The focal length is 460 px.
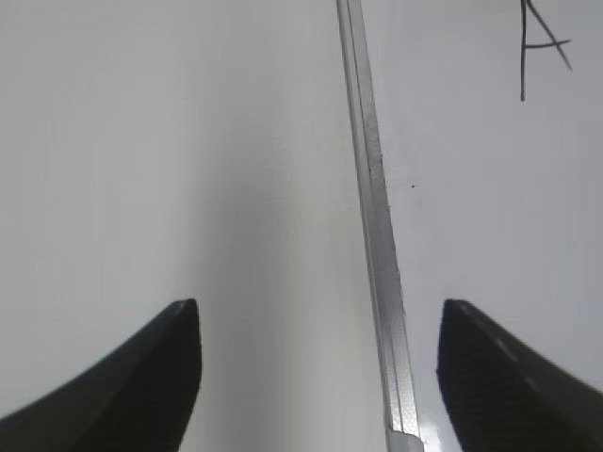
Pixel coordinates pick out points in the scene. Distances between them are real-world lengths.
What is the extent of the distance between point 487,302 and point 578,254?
0.071 metres

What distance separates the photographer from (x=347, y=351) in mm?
318

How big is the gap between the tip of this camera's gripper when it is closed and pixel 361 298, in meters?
0.214

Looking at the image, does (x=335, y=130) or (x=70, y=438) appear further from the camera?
(x=335, y=130)

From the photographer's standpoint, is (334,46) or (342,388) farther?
(334,46)

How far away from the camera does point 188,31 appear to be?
0.410 m

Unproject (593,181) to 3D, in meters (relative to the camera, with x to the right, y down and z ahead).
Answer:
(0.207, -0.021, 0.332)

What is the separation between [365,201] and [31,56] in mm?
323

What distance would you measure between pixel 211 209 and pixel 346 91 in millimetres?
145

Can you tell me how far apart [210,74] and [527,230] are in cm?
27.6

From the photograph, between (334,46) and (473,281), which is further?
(334,46)

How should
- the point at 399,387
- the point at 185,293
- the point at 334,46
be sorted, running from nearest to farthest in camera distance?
the point at 399,387 → the point at 185,293 → the point at 334,46

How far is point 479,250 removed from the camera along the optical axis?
1.066 ft

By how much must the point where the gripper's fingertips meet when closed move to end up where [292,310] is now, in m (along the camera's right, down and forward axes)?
(-0.009, 0.039, 0.209)

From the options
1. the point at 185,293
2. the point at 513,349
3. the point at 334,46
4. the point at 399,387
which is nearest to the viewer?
the point at 513,349

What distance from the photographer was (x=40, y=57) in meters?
0.415

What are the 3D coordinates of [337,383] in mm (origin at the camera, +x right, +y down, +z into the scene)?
(24, 117, 313)

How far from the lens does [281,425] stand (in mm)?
309

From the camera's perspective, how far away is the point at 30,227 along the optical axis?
1.200 feet

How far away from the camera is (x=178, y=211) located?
36.0 centimetres

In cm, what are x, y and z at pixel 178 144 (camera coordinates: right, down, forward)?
(-10.0, -5.4, 37.7)

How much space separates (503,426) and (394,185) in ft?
0.881

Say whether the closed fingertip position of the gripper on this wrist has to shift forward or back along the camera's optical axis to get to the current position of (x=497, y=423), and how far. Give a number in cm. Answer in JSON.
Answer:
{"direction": "back", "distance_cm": 3.4}

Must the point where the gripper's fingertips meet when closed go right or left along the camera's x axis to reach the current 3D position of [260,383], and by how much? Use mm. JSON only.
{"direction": "left", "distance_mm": 30}

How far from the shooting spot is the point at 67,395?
0.077m

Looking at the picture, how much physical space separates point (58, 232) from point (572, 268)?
0.375m

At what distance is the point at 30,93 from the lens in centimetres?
40.4
